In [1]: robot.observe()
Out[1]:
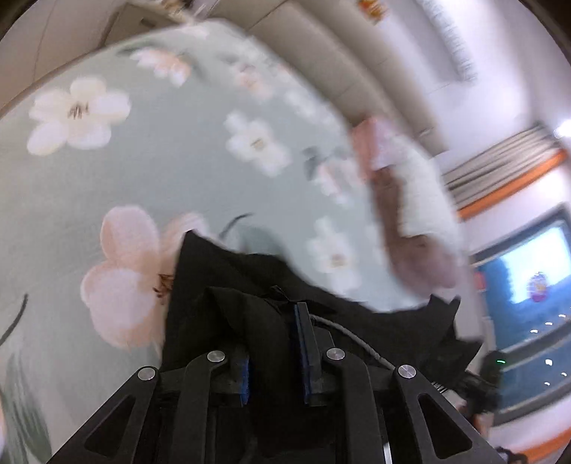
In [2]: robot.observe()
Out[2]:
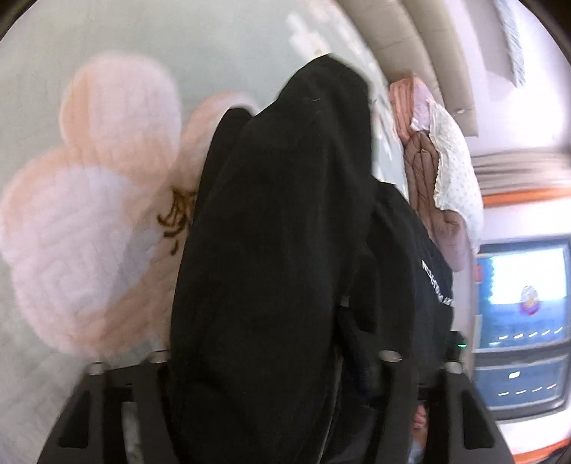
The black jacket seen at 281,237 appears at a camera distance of 95 millimeters.
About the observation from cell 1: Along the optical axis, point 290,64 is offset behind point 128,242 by 864 millimeters.
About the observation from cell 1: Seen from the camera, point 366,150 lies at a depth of 1217 millimeters.
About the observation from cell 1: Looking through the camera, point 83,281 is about 195 millimeters away.
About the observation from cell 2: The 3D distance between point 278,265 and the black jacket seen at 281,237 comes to 12 millimeters.
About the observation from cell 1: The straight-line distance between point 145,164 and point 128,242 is 142 millimeters.
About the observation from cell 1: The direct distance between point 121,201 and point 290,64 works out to 1304 millimeters.
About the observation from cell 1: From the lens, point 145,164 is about 321 millimeters away.
